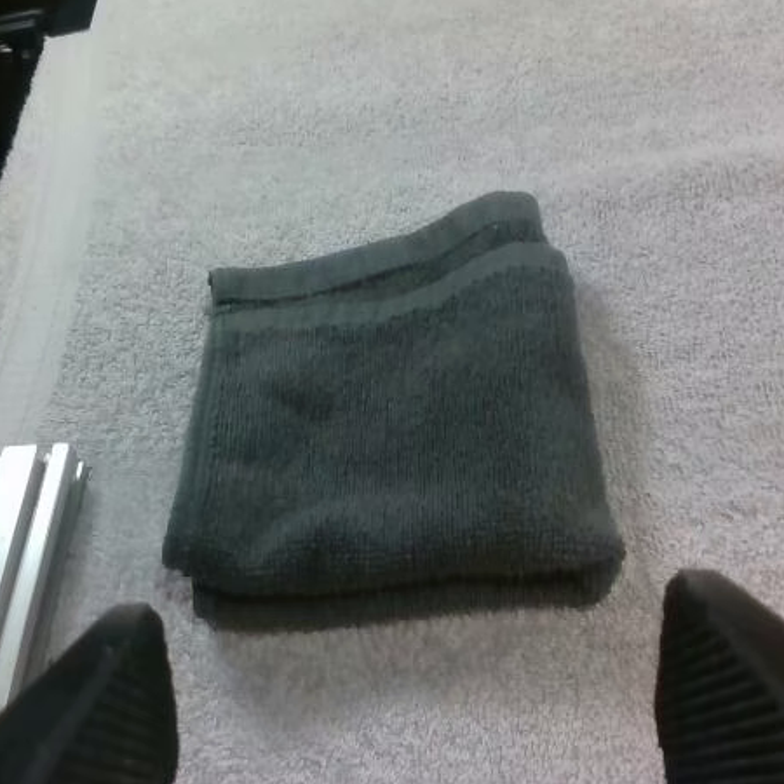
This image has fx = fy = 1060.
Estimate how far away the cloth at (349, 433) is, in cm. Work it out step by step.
Actual span ≈ 13.9 cm
Edge pixels: (184, 465), (586, 389)
Span in pixels = √((586 − 184)² + (465 − 389)²) = 409 px
Depth = focal length × actual span ÷ span in pixels = 1060 × 13.9 ÷ 409 = 36.0 cm
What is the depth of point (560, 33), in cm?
49.3
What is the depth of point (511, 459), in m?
0.338
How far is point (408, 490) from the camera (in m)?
0.342
